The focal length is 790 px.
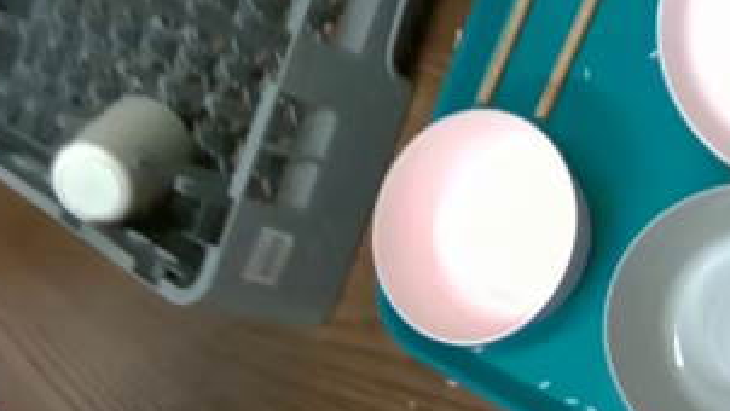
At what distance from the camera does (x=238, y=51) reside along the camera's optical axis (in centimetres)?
58.2

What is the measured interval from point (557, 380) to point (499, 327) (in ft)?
0.16

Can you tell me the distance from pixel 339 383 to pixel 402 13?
0.23 meters

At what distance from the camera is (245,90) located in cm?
56.8

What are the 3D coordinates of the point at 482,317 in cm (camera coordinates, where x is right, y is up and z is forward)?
(6.1, -5.8, 40.3)

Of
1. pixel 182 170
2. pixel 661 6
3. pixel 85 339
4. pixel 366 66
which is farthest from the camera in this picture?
pixel 85 339

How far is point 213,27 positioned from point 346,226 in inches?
8.35

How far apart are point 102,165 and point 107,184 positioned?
13mm

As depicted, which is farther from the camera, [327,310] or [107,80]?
[107,80]

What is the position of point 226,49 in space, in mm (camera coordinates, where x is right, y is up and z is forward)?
(-104, 117, 594)

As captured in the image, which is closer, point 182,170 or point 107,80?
point 182,170

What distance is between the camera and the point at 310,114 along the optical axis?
45.0cm

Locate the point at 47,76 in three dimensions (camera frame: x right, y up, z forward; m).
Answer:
(-0.295, 0.120, 0.737)

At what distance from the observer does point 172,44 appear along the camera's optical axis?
63.4 cm

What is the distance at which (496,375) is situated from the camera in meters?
0.42

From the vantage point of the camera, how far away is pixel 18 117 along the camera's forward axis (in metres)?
0.75

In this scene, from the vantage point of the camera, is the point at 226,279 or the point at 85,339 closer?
the point at 226,279

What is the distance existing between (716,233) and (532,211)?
89 mm

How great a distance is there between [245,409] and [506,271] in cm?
23.1

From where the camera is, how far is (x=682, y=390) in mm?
348

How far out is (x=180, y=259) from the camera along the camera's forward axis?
0.52 metres

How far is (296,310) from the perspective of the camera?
488 mm

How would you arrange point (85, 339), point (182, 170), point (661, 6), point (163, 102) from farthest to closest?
point (85, 339) → point (163, 102) → point (182, 170) → point (661, 6)
